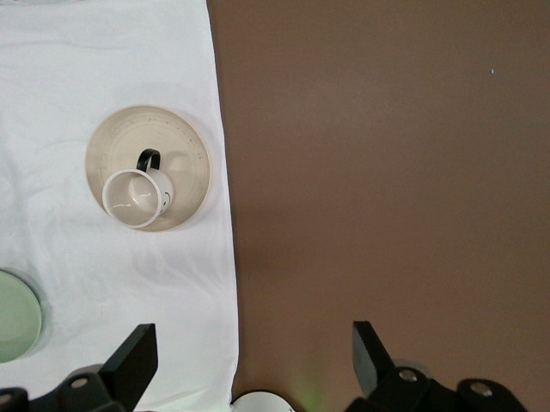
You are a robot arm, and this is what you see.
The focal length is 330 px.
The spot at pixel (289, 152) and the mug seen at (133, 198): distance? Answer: 29.5 cm
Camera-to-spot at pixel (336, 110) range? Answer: 58.1 cm
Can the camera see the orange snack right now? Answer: no
